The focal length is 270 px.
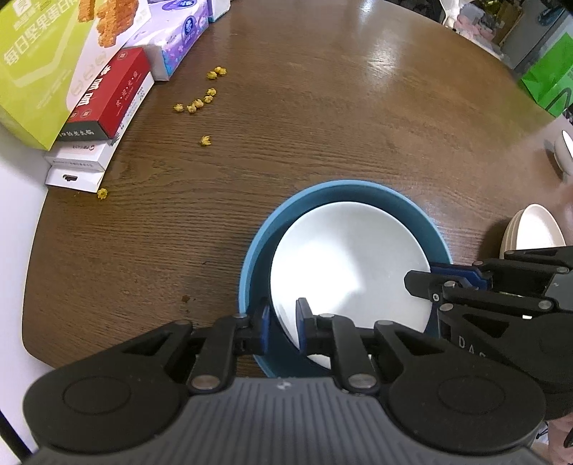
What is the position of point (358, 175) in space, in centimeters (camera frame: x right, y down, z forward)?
(7.5, -6.5, 26.1)

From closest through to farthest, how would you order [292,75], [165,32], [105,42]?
1. [105,42]
2. [165,32]
3. [292,75]

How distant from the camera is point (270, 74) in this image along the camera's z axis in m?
0.286

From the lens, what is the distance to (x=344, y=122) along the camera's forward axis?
27.7 cm

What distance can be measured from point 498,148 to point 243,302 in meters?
0.451

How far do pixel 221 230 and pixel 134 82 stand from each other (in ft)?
0.630

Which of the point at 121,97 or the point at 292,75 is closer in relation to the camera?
the point at 121,97

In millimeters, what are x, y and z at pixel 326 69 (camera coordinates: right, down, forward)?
(54, -224, 300)

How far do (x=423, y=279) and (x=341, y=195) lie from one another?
0.257ft

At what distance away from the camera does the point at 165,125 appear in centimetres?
25.1

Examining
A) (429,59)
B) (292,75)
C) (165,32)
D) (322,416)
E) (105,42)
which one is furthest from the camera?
(429,59)

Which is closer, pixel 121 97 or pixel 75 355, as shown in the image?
pixel 75 355

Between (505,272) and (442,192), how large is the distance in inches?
7.02

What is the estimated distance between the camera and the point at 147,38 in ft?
0.677

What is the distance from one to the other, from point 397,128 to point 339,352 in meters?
0.298

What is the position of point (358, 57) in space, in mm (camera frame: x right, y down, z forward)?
(109, -269, 319)

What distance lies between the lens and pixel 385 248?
181mm

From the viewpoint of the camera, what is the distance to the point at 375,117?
0.940 feet

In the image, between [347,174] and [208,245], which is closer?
[208,245]

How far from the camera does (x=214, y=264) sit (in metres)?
0.222

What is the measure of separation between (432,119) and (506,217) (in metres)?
0.175

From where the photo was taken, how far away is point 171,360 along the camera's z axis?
0.217ft

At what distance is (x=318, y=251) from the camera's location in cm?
17.5
